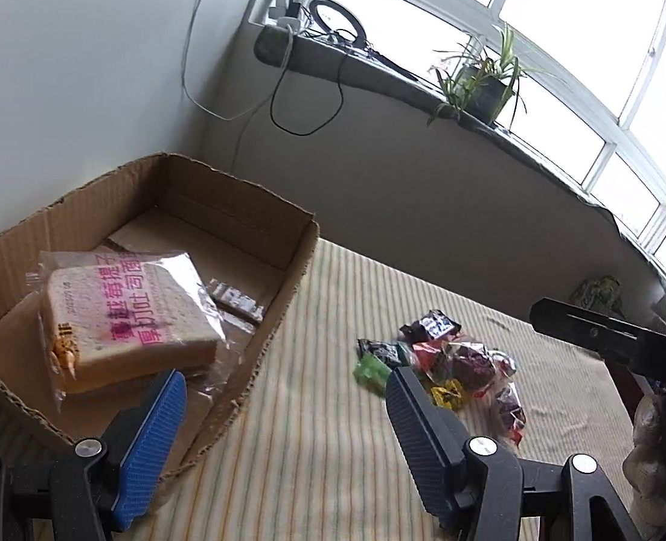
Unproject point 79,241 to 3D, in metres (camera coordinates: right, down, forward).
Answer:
(-0.193, -0.023, 0.236)

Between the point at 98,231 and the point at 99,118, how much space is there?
4.60 inches

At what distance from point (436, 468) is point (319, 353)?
0.725 feet

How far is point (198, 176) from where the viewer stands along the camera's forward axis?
320 mm

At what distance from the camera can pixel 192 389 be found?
21.1 centimetres

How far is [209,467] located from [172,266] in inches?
5.14

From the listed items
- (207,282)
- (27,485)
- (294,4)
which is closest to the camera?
(27,485)

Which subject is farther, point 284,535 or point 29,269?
point 29,269

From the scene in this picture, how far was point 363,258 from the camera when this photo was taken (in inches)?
16.95

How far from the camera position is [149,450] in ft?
0.25

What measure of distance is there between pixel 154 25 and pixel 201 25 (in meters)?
0.15

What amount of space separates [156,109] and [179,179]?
169 mm

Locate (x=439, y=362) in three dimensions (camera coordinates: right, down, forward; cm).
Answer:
(9.7, 8.1, 31.8)

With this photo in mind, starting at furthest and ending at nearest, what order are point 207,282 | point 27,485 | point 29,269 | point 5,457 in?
point 207,282 > point 29,269 > point 5,457 > point 27,485

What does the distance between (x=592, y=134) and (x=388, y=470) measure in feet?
6.20

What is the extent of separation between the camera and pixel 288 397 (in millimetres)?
246

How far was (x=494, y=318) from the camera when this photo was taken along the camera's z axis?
1.527 feet

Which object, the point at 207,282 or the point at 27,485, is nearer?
the point at 27,485

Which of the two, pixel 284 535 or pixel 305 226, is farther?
pixel 305 226

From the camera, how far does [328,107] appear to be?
0.69 metres

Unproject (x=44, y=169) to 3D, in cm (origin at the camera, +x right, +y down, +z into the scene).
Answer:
(-22.2, -8.1, 21.8)

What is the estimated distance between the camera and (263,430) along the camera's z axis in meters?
0.21

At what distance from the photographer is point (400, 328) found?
1.142 feet
